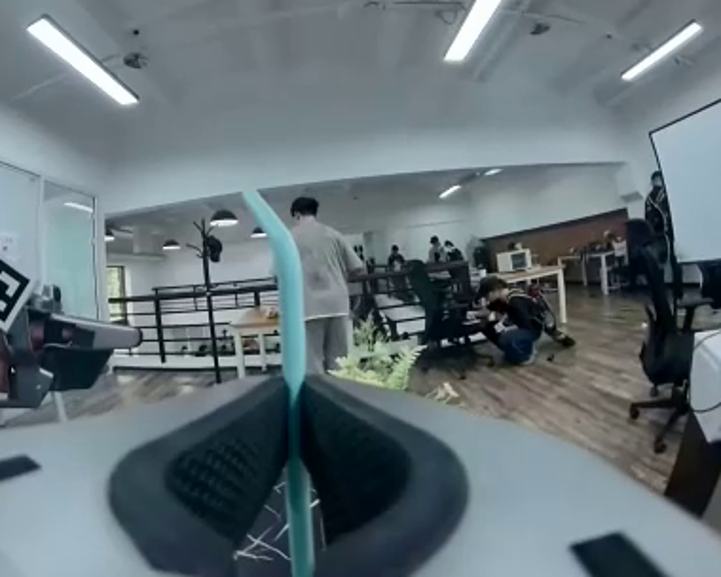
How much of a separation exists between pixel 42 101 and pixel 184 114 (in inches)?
72.64

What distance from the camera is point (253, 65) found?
2684 mm

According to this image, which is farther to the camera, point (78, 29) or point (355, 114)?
point (355, 114)

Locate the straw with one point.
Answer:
(291, 302)

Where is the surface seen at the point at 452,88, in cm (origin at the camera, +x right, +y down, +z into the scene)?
(136.2, -259.3, 328.9)

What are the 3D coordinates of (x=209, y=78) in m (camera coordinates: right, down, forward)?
(-1.847, -2.668, 2.683)

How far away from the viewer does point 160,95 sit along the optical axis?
2.399 m

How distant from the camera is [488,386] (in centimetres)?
243.0

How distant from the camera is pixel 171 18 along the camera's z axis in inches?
63.18

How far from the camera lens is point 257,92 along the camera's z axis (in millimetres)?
2951

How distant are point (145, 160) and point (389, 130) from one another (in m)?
3.247

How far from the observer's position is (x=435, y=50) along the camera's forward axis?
284.2 centimetres

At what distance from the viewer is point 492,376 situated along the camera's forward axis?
2589 millimetres

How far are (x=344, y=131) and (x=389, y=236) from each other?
2.212 metres

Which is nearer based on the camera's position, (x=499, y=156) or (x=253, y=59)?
(x=253, y=59)

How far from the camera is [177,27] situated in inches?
68.48

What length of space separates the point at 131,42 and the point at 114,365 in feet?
13.186

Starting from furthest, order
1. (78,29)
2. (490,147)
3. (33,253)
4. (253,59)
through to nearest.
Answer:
1. (490,147)
2. (253,59)
3. (33,253)
4. (78,29)
